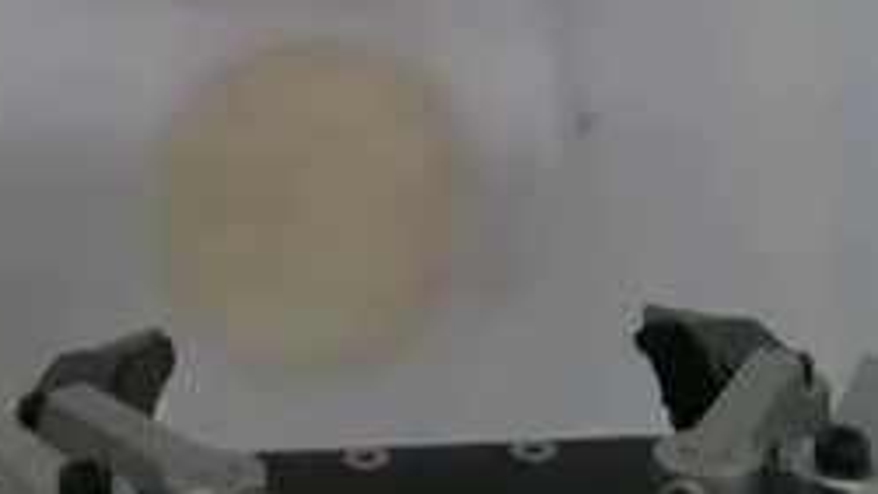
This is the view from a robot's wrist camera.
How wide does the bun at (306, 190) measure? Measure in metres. About 0.087 metres
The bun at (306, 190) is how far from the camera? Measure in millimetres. About 322 millimetres
